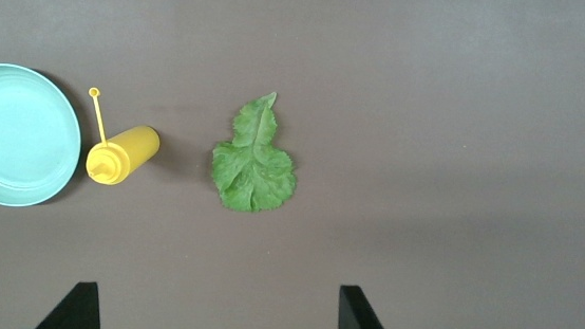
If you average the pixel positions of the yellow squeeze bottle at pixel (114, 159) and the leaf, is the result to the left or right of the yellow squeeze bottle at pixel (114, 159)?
right
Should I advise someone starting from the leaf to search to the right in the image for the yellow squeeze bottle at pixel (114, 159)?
no
